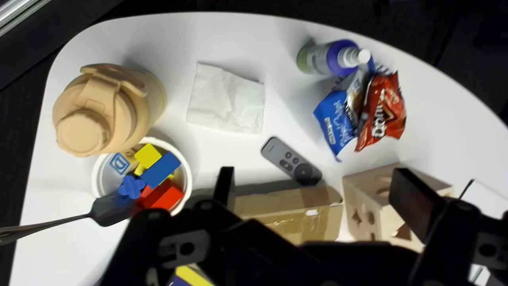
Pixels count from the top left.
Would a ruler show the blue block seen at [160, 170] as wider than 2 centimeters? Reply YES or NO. YES.
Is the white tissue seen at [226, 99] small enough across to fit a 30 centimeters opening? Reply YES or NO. YES.
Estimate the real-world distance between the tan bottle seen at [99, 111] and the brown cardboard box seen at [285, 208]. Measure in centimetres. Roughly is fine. Approximately 36 centimeters.
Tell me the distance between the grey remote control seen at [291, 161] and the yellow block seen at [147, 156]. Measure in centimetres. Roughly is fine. Approximately 27 centimeters.
